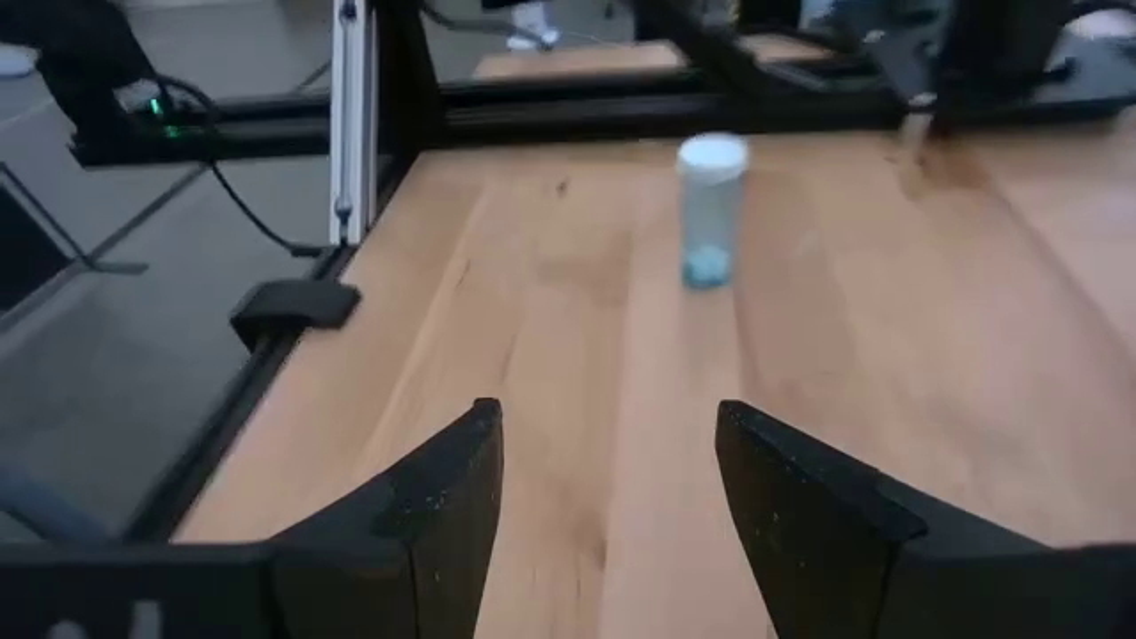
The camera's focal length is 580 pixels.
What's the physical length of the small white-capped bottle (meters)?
0.065
